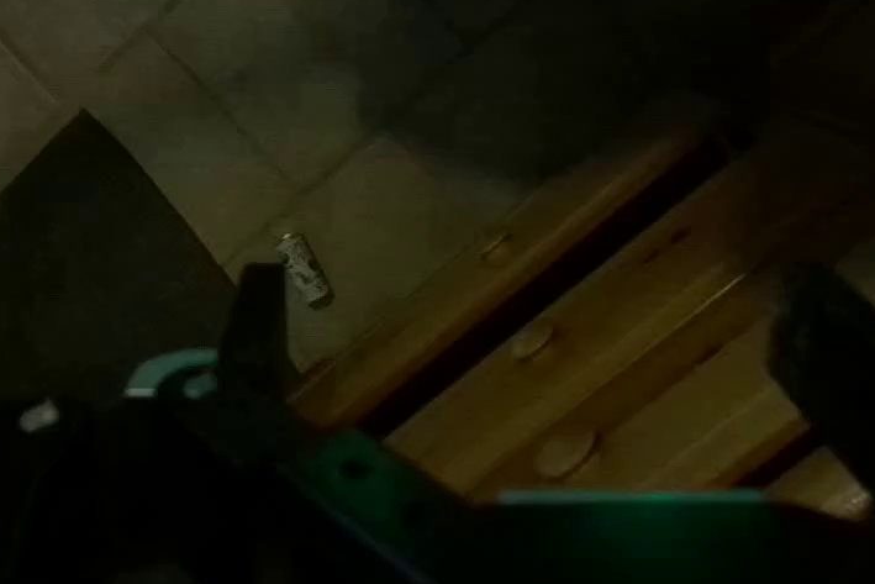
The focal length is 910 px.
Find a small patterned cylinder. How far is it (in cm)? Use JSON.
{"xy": [304, 269], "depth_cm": 122.9}
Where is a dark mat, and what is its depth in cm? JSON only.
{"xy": [36, 295], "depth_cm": 127.2}
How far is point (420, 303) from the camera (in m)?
1.07
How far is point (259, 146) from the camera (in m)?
1.22
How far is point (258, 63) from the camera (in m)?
1.20
